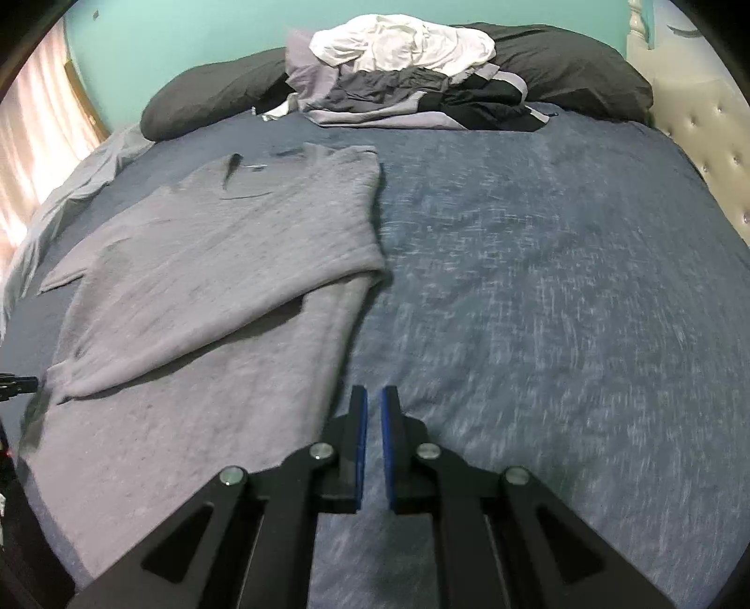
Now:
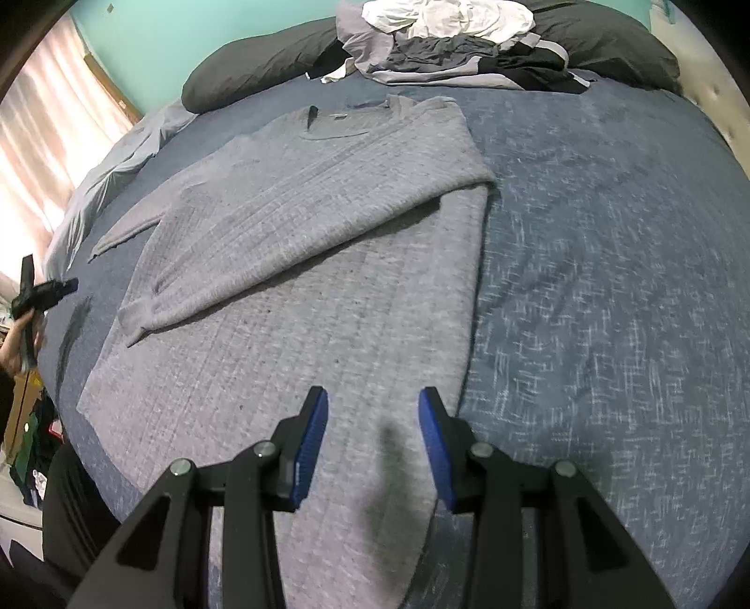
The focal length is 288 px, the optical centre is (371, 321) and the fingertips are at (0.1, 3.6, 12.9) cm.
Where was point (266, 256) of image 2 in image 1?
[150, 346]
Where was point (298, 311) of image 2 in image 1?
[169, 414]
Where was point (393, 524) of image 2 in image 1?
out of view
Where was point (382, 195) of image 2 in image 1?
[251, 288]
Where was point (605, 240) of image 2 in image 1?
[521, 340]
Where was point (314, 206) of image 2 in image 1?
[194, 292]
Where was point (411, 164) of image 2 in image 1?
[291, 245]
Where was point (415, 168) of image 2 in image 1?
[291, 252]
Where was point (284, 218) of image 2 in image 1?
[169, 303]
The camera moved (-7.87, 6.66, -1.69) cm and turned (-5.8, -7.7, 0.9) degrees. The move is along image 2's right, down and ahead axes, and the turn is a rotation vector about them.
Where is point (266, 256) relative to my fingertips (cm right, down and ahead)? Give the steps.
Match in image 1: (150, 346)
Lens distortion: too large to triangulate
Depth ~ 24.5 cm
Right of the camera ~ -9.6 cm
Down from the camera ~ -5.9 cm
Offset = (right, down, depth) - fingertips = (-9.6, -5.9, 24.5) - (0.1, 3.6, 12.9) = (-9.7, -9.5, 11.6) cm
Would closing now pinch that exact spot? no
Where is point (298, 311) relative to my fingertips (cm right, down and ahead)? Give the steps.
Match in image 1: (169, 414)
Lens distortion: too large to triangulate
Depth ~ 22.7 cm
Right of the camera = (x - centre x) * depth / focal length = (298 - 371) * 22.7 / 288 = -5.8 cm
Down from the camera = (y - centre y) * depth / focal length = (311 - 321) * 22.7 / 288 = -0.8 cm
Offset = (right, down, depth) - fingertips = (-5.8, -0.8, 22.7) - (0.1, 3.6, 12.9) = (-5.9, -4.4, 9.8) cm
Would closing now pinch that exact spot? no
